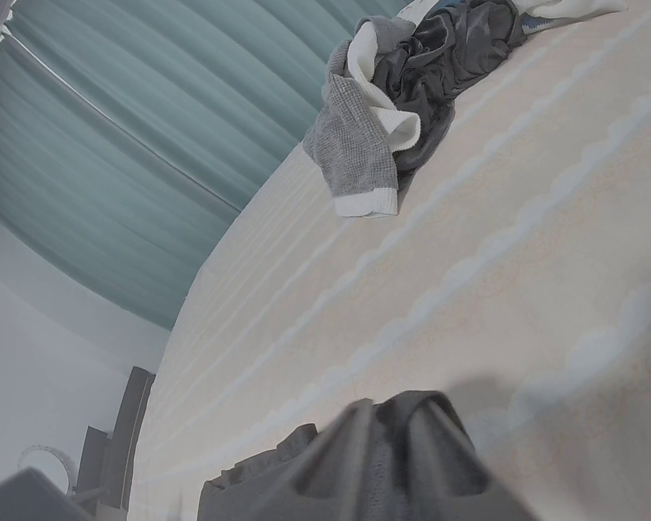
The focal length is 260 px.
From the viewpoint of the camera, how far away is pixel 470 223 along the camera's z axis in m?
0.15

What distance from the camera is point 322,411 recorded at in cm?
16.6

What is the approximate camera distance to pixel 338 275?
239 mm

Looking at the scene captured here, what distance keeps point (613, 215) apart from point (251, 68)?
1.56 metres

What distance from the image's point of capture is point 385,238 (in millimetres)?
211

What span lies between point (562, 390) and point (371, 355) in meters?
0.11

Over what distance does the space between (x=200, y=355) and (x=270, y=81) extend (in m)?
1.33

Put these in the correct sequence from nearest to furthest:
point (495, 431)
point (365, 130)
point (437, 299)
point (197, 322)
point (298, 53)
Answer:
1. point (495, 431)
2. point (437, 299)
3. point (365, 130)
4. point (197, 322)
5. point (298, 53)

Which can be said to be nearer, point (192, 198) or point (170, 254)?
point (192, 198)

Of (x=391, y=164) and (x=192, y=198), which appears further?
(x=192, y=198)

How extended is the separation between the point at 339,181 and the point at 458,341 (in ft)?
0.69

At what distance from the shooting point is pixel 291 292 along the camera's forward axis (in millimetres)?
302

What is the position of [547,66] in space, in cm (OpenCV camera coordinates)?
(19.6, -18.9, 15.0)

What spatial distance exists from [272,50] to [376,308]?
58.27 inches

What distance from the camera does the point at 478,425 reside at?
0.09m

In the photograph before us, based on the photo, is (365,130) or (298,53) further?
(298,53)

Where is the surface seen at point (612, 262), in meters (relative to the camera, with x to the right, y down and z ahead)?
(0.119, 0.000, 0.067)

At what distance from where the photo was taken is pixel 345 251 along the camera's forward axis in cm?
25.4

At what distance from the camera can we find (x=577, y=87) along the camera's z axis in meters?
0.12

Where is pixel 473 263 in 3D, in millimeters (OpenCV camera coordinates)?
(83, 2, 130)

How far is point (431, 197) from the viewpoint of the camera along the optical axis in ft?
0.63

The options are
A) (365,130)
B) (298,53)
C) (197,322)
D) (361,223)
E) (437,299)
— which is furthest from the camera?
(298,53)

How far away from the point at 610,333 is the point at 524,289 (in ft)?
0.15
